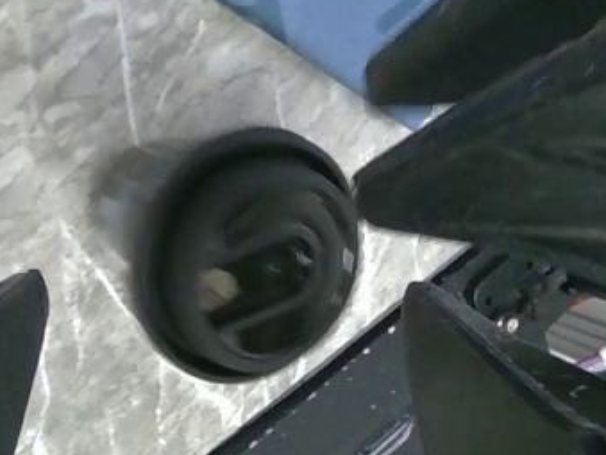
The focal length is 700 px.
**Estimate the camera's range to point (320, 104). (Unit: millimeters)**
358 millimeters, roughly.

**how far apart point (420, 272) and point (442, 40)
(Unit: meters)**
I get 0.285 meters.

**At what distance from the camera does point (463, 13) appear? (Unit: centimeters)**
Roughly 14.3 centimeters.

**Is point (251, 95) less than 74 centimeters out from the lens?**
yes

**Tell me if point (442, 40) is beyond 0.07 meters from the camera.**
yes

